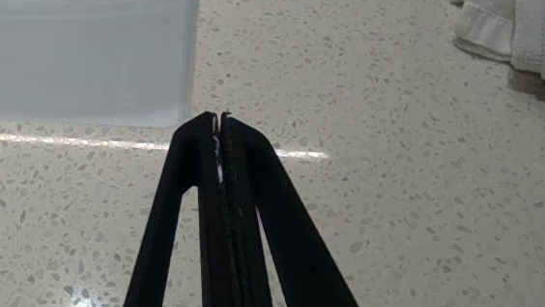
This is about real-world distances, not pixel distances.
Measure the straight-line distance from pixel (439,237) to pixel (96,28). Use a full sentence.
As the crow flies, pixel (439,237) to pixel (96,28) is 37.5 centimeters.
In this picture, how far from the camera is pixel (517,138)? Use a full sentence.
Pixel (517,138) sits 28.5 centimeters from the camera.
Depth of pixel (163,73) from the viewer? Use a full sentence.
The camera's distance to pixel (163,73) comes out to 46.9 centimeters.
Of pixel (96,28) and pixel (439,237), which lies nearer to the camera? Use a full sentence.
In this photo, of pixel (96,28) and pixel (439,237), the one closer to the camera is pixel (439,237).
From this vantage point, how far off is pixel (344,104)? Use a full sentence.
Pixel (344,104) lies at roughly 29.3 centimeters from the camera.
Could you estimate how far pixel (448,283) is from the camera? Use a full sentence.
From the viewpoint of this photo, pixel (448,283) is 23.2 centimeters away.
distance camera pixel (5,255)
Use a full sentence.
The picture puts pixel (5,255) at a depth of 21.0 centimeters.
